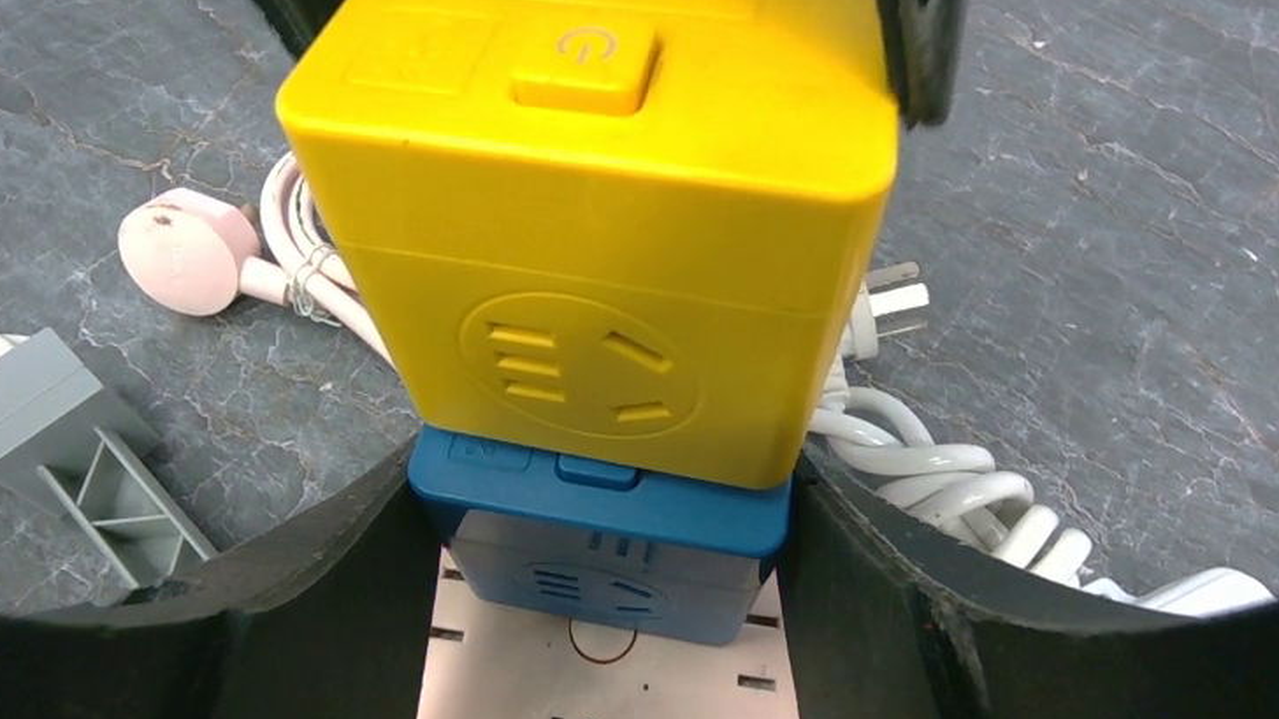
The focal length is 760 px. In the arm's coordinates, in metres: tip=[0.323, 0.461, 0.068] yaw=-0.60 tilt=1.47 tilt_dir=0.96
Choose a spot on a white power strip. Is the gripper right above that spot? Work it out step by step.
White power strip: pixel (679, 712)
Going straight down, the gripper lands at: (608, 448)
Gap right in the image: about 0.015 m
Gap up in the image: about -0.043 m
Image right, in the arm's axes = (cos(yaw), sin(yaw)) = (cos(-0.60), sin(-0.60)) = (0.825, -0.565)
Image up, in the arm's axes = (-sin(yaw), cos(yaw)) = (0.565, 0.825)
Move = gap right * image right + gap up * image up = 0.015 * (0.825, -0.565) + (-0.043) * (0.565, 0.825) = (-0.012, -0.044) m
Target = tip + move = (0.323, 0.461) + (-0.012, -0.044) = (0.311, 0.417) m
Length of the move = sqrt((-0.012)^2 + (-0.044)^2) = 0.046 m
Lined up (within 0.02 m)? 0.046 >= 0.02, so no
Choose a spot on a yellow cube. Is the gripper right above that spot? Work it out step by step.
Yellow cube: pixel (591, 115)
Going straight down, the gripper lands at: (608, 448)
Gap right in the image: about -0.003 m
Gap up in the image: about -0.011 m, after correcting for the viewing angle (in raw pixels, the point is above the landing spot)
Image right, in the arm's axes = (cos(yaw), sin(yaw)) = (cos(-0.60), sin(-0.60)) = (0.825, -0.565)
Image up, in the arm's axes = (-sin(yaw), cos(yaw)) = (0.565, 0.825)
Move = gap right * image right + gap up * image up = -0.003 * (0.825, -0.565) + (-0.011) * (0.565, 0.825) = (-0.009, -0.007) m
Target = tip + move = (0.323, 0.461) + (-0.009, -0.007) = (0.314, 0.454) m
Length of the move = sqrt((-0.009)^2 + (-0.007)^2) = 0.011 m
Lined up (within 0.02 m)? 0.011 < 0.02, so yes
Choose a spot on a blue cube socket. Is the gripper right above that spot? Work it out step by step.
Blue cube socket: pixel (591, 540)
Going straight down, the gripper lands at: (608, 448)
Gap right in the image: about -0.004 m
Gap up in the image: about -0.027 m
Image right, in the arm's axes = (cos(yaw), sin(yaw)) = (cos(-0.60), sin(-0.60)) = (0.825, -0.565)
Image up, in the arm's axes = (-sin(yaw), cos(yaw)) = (0.565, 0.825)
Move = gap right * image right + gap up * image up = -0.004 * (0.825, -0.565) + (-0.027) * (0.565, 0.825) = (-0.019, -0.020) m
Target = tip + move = (0.323, 0.461) + (-0.019, -0.020) = (0.304, 0.441) m
Length of the move = sqrt((-0.019)^2 + (-0.020)^2) = 0.028 m
Lined up (within 0.02 m)? 0.028 >= 0.02, so no
